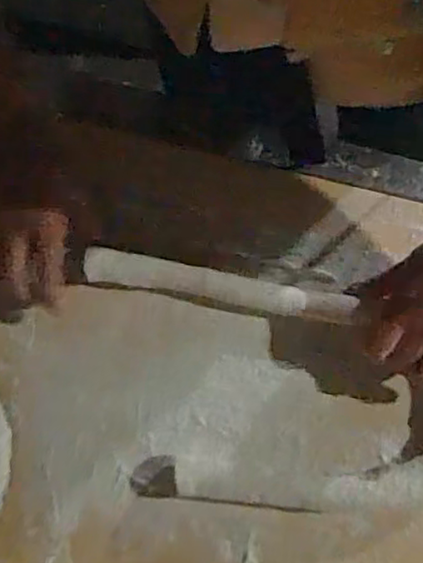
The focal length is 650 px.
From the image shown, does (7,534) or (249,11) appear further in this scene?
(7,534)

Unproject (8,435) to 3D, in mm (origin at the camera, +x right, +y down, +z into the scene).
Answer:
(-157, 119, 536)

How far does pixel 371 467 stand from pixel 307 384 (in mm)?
80

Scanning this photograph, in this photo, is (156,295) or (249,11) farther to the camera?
(156,295)

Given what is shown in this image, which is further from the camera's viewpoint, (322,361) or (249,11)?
(322,361)

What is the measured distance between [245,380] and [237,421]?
0.032m

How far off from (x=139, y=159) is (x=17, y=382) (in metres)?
0.211

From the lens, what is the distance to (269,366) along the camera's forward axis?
533 millimetres

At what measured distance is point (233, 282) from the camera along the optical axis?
53.8 centimetres

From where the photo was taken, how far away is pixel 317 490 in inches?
20.25

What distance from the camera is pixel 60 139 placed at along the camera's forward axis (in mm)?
567

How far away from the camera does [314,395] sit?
0.527 metres

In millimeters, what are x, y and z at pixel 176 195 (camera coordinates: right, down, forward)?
(-29, -76, 564)

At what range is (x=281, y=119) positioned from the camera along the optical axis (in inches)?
22.66

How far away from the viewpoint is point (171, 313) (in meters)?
0.539

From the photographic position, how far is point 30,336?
1.830ft

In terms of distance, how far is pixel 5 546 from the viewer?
546mm

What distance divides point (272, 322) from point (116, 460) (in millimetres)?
165

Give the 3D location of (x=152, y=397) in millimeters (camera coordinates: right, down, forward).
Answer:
(-46, 91, 537)

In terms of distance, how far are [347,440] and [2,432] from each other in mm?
270
